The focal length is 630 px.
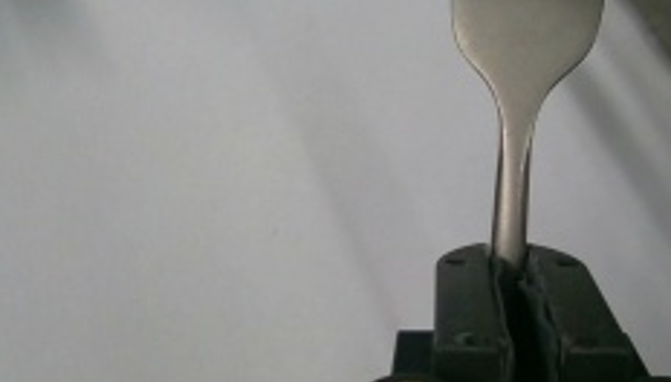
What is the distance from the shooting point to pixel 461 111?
0.195m

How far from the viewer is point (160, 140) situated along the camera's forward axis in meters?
0.219

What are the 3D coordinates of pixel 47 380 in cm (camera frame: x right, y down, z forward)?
(-8.4, 5.7, 19.9)

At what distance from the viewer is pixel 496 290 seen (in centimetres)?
8.7

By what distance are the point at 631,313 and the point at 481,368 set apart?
10.9 cm

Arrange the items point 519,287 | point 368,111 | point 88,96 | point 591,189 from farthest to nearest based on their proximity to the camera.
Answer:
point 88,96
point 368,111
point 591,189
point 519,287

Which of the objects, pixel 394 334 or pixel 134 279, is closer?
pixel 394 334

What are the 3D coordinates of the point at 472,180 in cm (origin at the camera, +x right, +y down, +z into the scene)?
(4.1, -0.3, 18.5)

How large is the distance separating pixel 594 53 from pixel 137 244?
0.154 meters

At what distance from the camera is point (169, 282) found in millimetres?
200

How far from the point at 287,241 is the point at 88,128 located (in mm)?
83

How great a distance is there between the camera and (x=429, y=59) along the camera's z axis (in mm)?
204

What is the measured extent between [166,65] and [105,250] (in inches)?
2.59

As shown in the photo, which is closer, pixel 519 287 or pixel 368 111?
pixel 519 287

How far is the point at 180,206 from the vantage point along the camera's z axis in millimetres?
208

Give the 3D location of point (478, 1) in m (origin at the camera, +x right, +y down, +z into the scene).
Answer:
(0.024, -0.031, 0.105)

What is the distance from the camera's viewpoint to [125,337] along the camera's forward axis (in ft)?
0.647

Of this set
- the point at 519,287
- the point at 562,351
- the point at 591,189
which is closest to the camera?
the point at 562,351

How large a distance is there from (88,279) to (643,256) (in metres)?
0.167

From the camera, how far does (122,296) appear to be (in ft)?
0.664

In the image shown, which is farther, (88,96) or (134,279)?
(88,96)

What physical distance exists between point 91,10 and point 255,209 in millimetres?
103

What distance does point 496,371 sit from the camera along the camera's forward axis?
0.233 feet
